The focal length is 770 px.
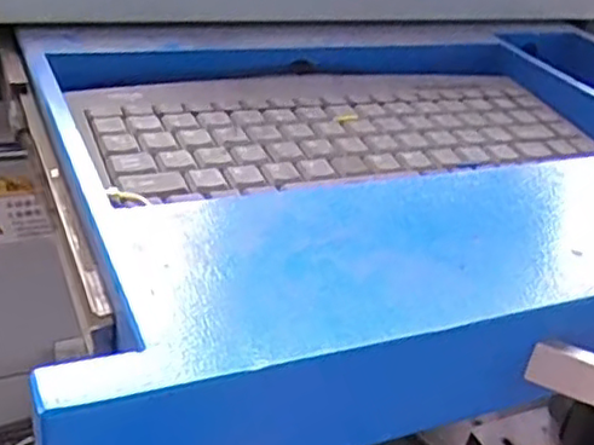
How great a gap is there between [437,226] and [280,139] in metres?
0.124

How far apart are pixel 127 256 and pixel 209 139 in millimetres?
138

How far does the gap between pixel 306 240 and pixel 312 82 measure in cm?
20.2

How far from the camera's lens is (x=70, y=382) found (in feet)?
0.708

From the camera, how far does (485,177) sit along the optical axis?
0.349m

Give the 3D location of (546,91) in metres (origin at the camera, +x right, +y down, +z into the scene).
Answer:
(0.163, -0.086, 0.499)

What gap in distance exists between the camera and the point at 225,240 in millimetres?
280

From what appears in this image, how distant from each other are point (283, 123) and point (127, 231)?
15.9 centimetres

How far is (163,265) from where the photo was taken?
0.259 m

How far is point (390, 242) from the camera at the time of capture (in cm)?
28.9

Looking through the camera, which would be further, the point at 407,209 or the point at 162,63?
the point at 162,63

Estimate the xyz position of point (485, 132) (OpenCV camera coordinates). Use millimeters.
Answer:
(109, -52, 439)

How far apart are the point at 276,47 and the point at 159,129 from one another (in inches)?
4.95

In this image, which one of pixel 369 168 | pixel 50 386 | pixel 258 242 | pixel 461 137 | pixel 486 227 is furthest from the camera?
pixel 461 137

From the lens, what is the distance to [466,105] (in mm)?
470

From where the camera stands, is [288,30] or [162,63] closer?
[162,63]

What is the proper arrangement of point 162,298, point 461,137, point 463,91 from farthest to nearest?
point 463,91 > point 461,137 > point 162,298

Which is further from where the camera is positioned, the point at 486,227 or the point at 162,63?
the point at 162,63

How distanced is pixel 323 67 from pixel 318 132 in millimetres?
89

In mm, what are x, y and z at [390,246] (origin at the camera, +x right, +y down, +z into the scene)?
(35, 9, 287)

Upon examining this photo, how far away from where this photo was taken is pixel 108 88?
0.422m

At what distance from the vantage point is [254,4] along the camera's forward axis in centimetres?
48.5

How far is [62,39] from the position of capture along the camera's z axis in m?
0.433
